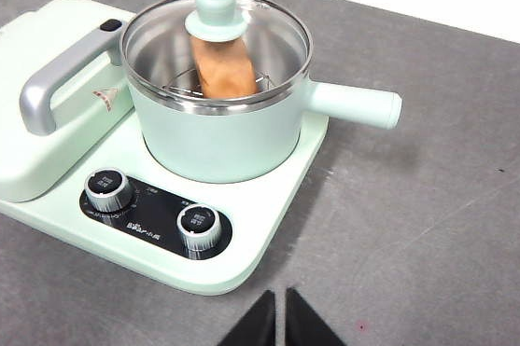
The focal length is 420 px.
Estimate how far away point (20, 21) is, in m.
0.453
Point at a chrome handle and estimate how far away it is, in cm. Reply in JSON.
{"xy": [62, 78], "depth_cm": 34.4}
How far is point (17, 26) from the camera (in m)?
0.446
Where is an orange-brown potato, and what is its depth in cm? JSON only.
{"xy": [221, 66], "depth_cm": 34.6}
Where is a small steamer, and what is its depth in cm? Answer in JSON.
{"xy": [216, 130], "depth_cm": 32.1}
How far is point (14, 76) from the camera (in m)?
0.394
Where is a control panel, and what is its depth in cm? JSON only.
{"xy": [154, 219], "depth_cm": 34.5}
